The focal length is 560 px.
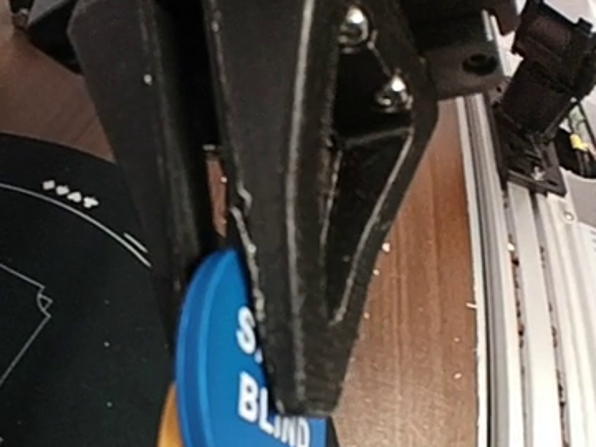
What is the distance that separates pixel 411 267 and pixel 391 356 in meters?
0.07

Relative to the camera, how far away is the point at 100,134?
380mm

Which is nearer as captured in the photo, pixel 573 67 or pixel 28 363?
pixel 28 363

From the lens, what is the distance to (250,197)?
79mm

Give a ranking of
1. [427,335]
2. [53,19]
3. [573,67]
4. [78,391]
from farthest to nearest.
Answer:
[573,67]
[427,335]
[78,391]
[53,19]

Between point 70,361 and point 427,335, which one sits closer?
point 70,361

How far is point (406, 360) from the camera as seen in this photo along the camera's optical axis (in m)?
0.31

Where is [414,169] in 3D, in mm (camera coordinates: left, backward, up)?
(-24, -114, 11)

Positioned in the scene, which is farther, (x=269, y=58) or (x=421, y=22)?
(x=421, y=22)

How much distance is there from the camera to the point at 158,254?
86 mm

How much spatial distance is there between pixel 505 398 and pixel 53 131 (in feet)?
1.15

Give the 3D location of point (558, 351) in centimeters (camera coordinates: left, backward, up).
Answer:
(-18.1, -34.8, -8.2)

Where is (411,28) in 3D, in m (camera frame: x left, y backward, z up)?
(-0.025, -0.116, 0.043)

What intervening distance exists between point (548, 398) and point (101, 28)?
32.8cm

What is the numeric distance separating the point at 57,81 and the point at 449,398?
1.222 ft

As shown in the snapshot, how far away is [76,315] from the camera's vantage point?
27.4 centimetres

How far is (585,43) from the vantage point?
40.8 cm

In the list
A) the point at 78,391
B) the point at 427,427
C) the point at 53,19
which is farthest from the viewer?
the point at 427,427

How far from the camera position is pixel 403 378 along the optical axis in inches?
11.86

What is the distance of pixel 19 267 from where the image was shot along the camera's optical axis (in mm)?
284

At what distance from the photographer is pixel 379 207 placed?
0.10 m

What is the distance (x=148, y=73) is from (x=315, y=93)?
29 millimetres

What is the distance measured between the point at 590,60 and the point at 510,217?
15.8 centimetres
